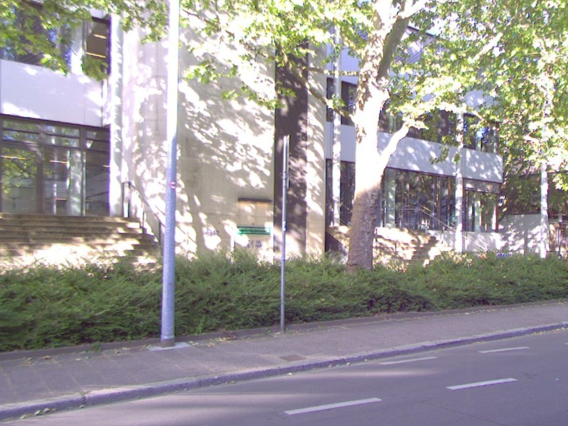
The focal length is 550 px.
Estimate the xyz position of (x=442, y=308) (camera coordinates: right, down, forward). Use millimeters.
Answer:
(3463, 2007, 11609)

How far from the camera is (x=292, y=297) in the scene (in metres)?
9.96

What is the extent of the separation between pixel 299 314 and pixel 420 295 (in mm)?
3081

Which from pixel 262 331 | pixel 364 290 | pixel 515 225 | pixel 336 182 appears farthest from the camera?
pixel 515 225

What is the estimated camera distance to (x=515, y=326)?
10125 mm

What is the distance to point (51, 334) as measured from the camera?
7.68 m

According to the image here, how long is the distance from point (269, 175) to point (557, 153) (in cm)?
911

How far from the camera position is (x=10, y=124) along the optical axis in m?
23.8

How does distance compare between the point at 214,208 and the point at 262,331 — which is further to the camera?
the point at 214,208

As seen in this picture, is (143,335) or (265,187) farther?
(265,187)

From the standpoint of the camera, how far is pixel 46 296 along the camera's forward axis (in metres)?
8.23

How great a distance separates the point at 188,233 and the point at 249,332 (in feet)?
18.8

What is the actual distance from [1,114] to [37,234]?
6.49m

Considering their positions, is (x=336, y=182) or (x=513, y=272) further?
(x=336, y=182)

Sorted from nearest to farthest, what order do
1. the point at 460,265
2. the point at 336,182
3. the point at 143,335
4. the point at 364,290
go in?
the point at 143,335, the point at 364,290, the point at 460,265, the point at 336,182

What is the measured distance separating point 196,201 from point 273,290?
8229mm

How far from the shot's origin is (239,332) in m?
8.98

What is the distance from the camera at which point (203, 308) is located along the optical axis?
9135 mm

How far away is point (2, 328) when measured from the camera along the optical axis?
7.65 m

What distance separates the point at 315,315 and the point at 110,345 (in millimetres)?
3555

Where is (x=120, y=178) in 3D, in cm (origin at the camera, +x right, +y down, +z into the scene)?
(-479, -96, 1722)

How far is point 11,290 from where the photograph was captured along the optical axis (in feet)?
27.7

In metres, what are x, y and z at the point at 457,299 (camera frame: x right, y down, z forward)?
(3.95, 1.89, 12.06)
